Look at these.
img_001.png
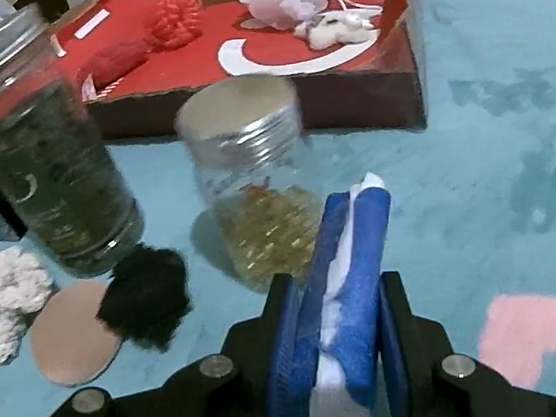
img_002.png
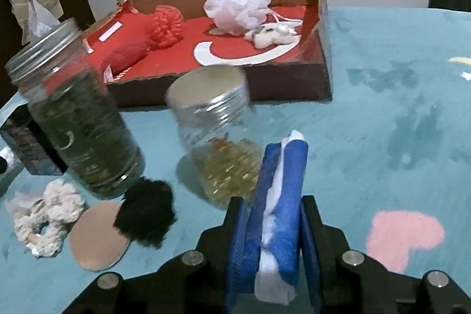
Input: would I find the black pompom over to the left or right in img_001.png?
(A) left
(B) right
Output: (A)
